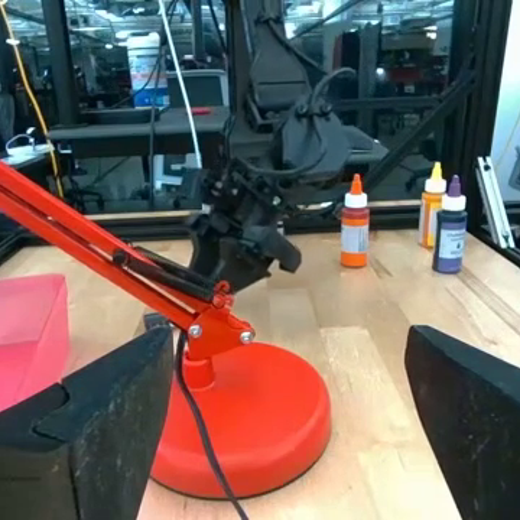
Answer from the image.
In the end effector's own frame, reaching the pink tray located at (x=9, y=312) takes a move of 253 millimetres to the left, 148 millimetres down and 322 millimetres forward.
